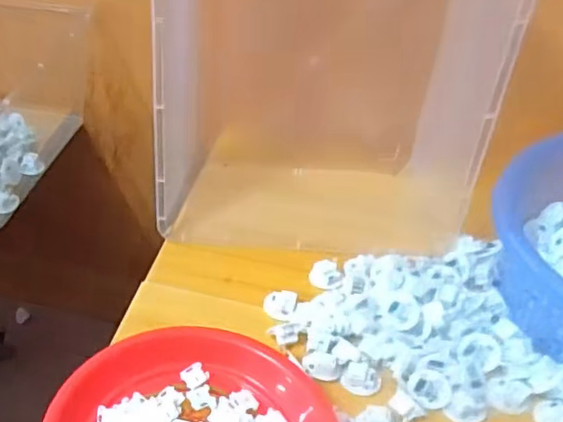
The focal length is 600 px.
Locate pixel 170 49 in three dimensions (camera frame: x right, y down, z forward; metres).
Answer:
(-0.109, -0.151, 0.581)

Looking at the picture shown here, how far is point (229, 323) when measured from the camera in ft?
1.850

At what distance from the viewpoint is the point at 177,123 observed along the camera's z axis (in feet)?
2.132

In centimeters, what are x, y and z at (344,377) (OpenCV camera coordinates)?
(5.0, 14.3, 52.8)

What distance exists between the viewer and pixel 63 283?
1.108 metres

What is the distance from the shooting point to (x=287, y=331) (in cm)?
54.5

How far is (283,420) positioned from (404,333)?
0.139 m

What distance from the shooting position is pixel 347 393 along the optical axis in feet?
1.702

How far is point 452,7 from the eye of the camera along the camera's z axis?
67.1cm

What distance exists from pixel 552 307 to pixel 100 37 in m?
0.580

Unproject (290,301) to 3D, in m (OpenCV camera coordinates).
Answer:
(0.004, 0.087, 0.587)

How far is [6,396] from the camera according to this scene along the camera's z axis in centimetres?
103.3

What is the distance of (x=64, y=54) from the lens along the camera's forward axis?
77.5 cm

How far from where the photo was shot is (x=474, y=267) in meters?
0.627
